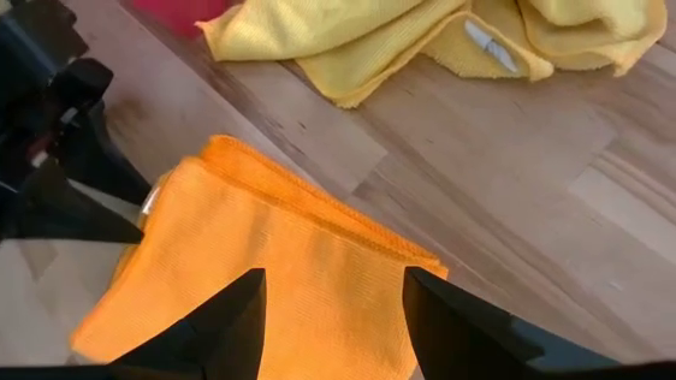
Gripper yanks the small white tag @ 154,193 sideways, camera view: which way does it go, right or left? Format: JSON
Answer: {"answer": "right"}
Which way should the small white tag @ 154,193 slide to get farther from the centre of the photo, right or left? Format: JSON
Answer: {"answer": "left"}
